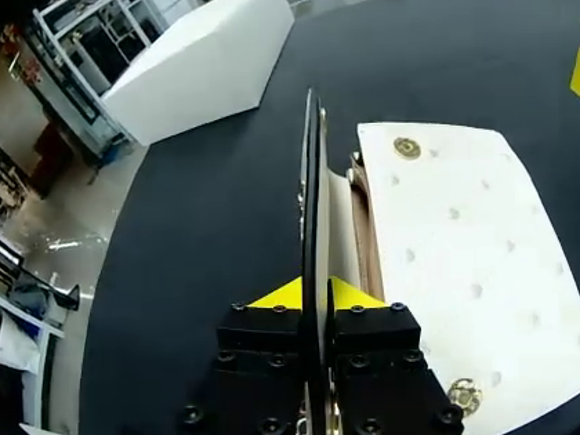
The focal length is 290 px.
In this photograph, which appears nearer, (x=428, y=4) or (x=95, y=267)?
(x=428, y=4)

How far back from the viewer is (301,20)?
0.629 metres

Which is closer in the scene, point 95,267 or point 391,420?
point 391,420

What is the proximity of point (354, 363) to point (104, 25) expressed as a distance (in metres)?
4.095

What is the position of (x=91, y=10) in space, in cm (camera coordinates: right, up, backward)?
(-252.0, 233.7, -224.7)

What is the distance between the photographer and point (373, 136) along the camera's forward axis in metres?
0.186

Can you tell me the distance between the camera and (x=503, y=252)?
128mm

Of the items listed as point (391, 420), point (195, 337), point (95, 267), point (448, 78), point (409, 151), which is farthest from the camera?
point (95, 267)

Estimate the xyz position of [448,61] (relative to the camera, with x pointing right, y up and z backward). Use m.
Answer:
(0.224, 0.218, -0.329)

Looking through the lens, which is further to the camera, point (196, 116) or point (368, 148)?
point (196, 116)

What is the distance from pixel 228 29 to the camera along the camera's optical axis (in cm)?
37.3

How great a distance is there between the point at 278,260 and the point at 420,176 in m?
0.166

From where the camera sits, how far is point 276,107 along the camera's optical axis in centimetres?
43.2

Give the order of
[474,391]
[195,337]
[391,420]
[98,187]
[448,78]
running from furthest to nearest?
[98,187] > [448,78] > [195,337] > [474,391] > [391,420]

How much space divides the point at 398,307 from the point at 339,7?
762 mm

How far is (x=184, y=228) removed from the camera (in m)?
0.373

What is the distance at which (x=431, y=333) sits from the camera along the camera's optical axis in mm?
118

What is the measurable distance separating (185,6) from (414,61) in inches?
198.08

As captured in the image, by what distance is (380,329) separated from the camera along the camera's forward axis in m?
0.079

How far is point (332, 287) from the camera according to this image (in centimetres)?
10.8

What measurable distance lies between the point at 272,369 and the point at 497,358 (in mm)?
110

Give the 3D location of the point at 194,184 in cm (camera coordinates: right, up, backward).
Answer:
(-14.3, 4.6, -41.6)

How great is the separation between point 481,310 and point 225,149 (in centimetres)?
39.3
